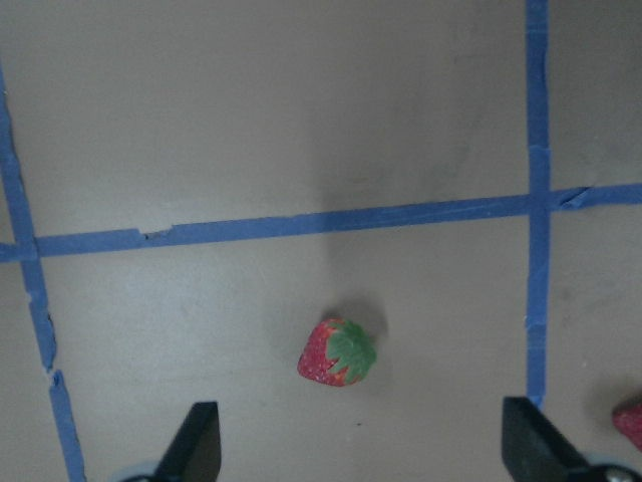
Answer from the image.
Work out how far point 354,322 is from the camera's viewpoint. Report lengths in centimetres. Somewhere near 22 centimetres.
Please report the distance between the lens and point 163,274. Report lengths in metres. Approximately 0.22 metres.
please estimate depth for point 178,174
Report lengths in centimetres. 21 centimetres or so.
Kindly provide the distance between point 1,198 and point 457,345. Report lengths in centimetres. 23 centimetres
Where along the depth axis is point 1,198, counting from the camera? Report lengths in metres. 0.21 metres, roughly.
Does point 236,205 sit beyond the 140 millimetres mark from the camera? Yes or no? yes
